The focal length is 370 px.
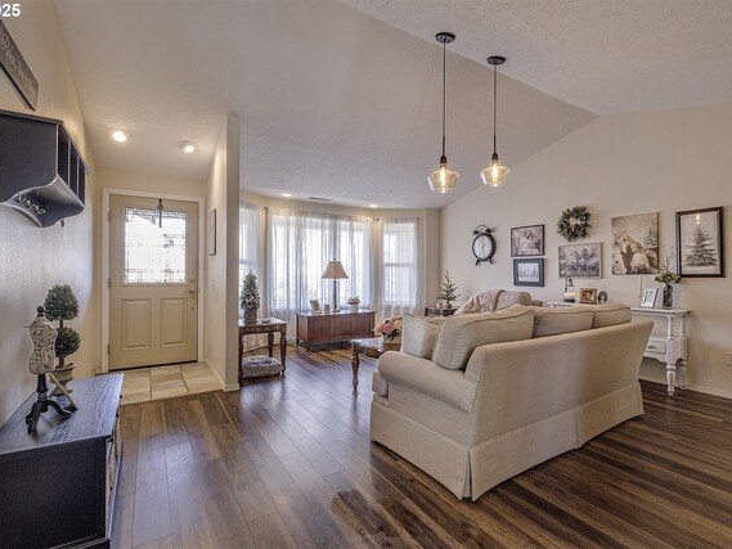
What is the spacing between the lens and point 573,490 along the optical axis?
204 centimetres

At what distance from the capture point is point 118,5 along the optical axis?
2.50 meters

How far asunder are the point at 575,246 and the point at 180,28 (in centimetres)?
475

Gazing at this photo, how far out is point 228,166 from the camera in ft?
12.0

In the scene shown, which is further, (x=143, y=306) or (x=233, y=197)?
(x=143, y=306)

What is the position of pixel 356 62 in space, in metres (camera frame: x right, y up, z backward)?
(-0.08, 1.84, -3.24)

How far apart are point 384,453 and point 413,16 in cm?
291

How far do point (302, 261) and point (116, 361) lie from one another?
9.52ft

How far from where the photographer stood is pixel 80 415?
1764mm

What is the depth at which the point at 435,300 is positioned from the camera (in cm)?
712

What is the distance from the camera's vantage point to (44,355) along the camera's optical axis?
5.49ft

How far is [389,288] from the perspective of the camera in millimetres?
7098

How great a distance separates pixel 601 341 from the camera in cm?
256

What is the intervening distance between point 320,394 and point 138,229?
302 centimetres

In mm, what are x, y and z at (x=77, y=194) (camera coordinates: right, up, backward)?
(-1694, 469, -2233)

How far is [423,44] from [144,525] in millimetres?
3676

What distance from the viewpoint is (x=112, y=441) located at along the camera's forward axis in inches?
75.3

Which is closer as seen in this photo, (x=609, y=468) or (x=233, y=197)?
(x=609, y=468)

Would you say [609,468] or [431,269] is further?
[431,269]

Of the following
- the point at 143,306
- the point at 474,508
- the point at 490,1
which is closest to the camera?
the point at 474,508

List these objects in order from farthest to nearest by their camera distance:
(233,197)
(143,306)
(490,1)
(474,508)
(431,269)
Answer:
(431,269), (143,306), (233,197), (490,1), (474,508)

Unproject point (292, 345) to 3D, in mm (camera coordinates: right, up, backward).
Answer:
(-1194, -1157, -6134)

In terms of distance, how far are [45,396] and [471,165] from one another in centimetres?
515
